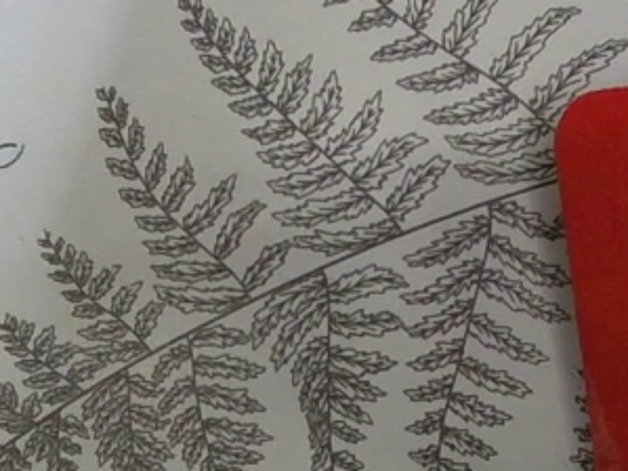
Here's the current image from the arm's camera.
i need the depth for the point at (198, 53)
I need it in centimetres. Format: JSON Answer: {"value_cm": 11.2}
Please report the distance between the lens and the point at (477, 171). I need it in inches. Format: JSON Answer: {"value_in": 4.2}
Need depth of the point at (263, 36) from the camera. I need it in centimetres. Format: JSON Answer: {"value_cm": 11.1}
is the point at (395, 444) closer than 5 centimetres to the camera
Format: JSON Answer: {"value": false}
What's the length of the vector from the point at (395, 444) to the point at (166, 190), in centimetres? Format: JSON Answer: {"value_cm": 4.5}
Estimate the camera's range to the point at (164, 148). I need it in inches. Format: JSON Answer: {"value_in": 4.3}
